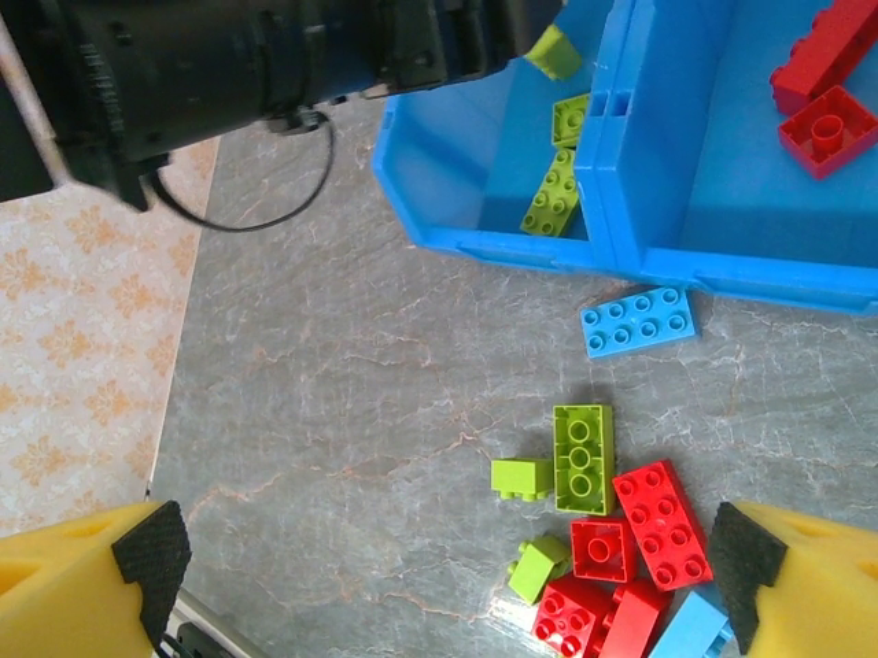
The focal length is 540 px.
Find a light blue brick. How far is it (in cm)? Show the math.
Location: (638, 325)
Edge pixels: (584, 333), (692, 308)
Size in the image = √((692 − 584)² + (333 − 308)²) = 111 px
Real size ≈ 6.4 cm
Distance from the camera = focal length × real size / size in the image = 540 × 6.4 / 111 = 31.1 cm
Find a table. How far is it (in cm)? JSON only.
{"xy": [345, 344], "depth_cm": 49.2}
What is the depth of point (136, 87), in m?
0.145
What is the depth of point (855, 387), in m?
0.267
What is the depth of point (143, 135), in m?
0.155
